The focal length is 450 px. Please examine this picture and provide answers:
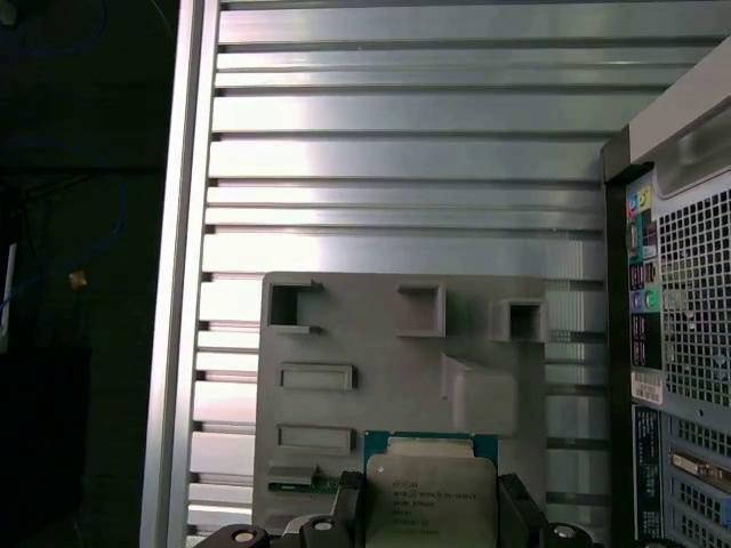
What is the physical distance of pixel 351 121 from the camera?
0.367m

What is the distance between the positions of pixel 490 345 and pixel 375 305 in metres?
0.092

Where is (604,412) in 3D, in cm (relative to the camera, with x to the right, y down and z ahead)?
(17.8, 9.9, 33.4)

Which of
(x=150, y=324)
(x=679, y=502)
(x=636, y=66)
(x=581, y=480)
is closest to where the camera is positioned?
(x=679, y=502)

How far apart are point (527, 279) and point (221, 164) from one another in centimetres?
26.2

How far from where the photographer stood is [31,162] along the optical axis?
1.255 metres

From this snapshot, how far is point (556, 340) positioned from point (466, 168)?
15.0cm

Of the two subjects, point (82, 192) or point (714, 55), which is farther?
point (82, 192)

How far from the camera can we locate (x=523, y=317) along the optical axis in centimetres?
32.9

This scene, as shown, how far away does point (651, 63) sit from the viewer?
35.2cm

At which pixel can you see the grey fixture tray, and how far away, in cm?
(377, 331), 34.4 cm

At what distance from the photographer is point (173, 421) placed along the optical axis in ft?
1.182

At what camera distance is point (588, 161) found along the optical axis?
13.79 inches

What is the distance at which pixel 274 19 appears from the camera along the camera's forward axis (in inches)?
14.99

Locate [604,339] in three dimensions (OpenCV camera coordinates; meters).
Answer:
(0.181, 0.045, 0.339)

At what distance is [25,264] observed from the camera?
122.6cm

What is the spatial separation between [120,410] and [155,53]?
99.1cm

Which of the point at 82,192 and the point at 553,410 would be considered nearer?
the point at 553,410
